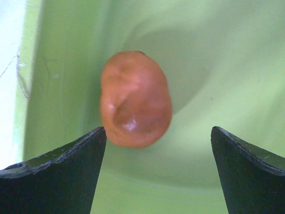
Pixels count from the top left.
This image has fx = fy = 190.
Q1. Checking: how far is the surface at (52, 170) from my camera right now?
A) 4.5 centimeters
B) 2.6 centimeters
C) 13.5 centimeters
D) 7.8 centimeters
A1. D

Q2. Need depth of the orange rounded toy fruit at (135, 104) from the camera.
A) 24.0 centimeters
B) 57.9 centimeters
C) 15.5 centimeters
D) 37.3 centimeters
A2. C

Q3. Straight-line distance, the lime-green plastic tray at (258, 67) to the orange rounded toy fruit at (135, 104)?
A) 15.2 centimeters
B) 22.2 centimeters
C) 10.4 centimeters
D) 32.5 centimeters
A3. A

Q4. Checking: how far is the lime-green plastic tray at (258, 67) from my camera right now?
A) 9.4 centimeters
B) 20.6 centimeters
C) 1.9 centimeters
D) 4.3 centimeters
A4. B

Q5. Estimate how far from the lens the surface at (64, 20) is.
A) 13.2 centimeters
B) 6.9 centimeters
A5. A

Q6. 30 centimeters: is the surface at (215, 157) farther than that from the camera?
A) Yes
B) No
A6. B

